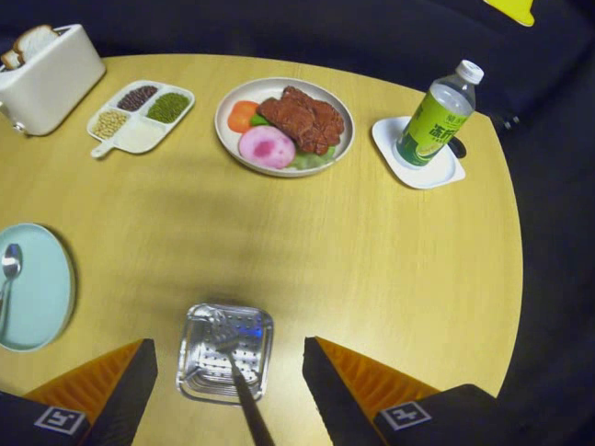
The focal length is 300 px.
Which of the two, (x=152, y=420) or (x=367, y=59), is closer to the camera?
(x=152, y=420)

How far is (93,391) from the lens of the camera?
0.073 meters

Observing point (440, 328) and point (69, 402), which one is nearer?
point (69, 402)

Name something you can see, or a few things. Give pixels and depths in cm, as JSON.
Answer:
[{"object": "spoon", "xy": [3, 295], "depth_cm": 26.8}, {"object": "divided tray", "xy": [139, 118], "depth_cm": 41.6}, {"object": "white square coaster", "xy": [421, 177], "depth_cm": 40.1}, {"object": "pale green plate", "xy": [40, 291], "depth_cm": 28.6}, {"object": "round wooden bench", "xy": [353, 256], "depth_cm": 35.2}, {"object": "green-labelled bottle", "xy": [441, 118], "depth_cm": 29.9}]

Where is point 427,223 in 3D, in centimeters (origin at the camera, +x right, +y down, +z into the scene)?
(17.5, 0.0, 37.8)

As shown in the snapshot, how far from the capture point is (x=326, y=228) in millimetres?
365

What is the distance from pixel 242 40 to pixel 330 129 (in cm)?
35.6

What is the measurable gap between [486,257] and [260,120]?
40.0 centimetres

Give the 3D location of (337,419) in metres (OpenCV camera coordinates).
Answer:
(0.021, 0.085, 0.092)

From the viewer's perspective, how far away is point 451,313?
0.330 metres

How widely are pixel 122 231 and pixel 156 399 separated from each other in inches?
9.72

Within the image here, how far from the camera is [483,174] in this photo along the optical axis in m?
0.426

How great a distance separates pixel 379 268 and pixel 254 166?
0.213 meters

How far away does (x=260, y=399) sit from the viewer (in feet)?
0.889

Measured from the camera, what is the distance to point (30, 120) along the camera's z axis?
347 mm

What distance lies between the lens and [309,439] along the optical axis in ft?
0.817

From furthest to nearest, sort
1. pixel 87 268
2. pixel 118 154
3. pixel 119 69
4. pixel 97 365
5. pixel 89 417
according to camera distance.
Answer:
pixel 119 69 > pixel 118 154 > pixel 87 268 > pixel 97 365 > pixel 89 417

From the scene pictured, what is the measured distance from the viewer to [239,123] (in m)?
0.429
